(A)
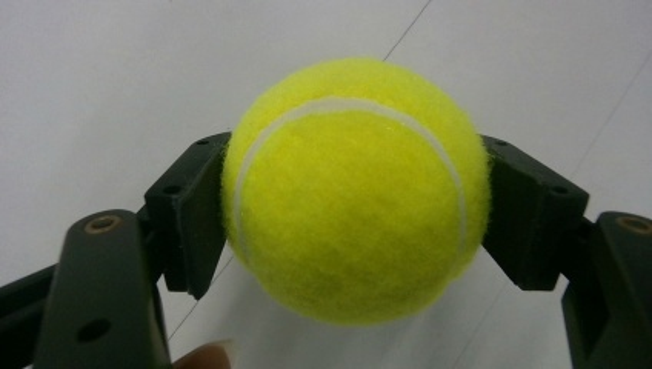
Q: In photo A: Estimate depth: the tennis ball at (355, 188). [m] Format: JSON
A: {"estimate_m": 0.072}
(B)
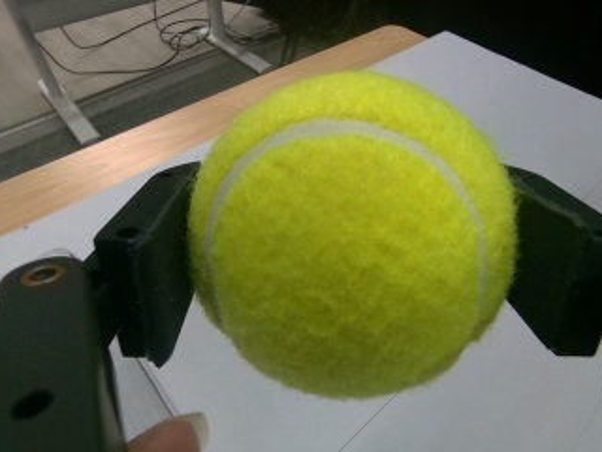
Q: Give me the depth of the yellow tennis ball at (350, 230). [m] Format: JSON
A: {"estimate_m": 0.071}
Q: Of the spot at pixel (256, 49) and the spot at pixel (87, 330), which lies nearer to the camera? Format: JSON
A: {"estimate": "spot at pixel (87, 330)"}
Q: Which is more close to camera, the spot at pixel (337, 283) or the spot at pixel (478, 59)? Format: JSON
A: {"estimate": "spot at pixel (337, 283)"}
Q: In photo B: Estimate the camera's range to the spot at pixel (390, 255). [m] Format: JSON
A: {"estimate_m": 0.071}
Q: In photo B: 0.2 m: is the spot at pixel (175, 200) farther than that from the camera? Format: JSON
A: {"estimate": false}
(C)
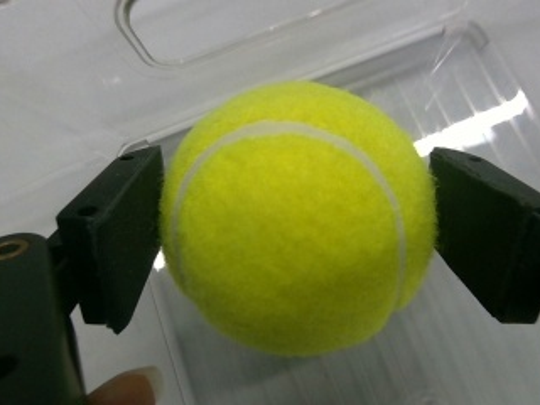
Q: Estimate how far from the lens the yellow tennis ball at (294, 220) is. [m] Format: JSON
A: {"estimate_m": 0.074}
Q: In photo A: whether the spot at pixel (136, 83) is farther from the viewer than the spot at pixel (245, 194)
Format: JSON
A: {"estimate": true}
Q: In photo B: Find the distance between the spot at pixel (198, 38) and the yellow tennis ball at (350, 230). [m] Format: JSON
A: {"estimate_m": 2.376}
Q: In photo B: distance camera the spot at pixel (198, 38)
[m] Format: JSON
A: {"estimate_m": 2.163}
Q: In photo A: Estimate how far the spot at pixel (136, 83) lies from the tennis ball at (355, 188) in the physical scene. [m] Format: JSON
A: {"estimate_m": 0.114}
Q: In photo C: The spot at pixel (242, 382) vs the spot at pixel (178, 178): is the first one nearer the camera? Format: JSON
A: {"estimate": false}
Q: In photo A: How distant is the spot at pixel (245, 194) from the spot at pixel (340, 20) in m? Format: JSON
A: {"estimate_m": 0.101}
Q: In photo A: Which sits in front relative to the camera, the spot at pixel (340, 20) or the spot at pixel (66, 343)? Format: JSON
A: {"estimate": "spot at pixel (66, 343)"}
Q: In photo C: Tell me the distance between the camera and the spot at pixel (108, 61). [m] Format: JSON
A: {"estimate_m": 0.151}
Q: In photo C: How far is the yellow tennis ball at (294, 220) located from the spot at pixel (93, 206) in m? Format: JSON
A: {"estimate_m": 0.041}
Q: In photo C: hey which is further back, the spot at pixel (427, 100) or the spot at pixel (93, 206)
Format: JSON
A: {"estimate": "spot at pixel (427, 100)"}
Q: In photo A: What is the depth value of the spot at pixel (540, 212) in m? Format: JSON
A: {"estimate_m": 0.077}
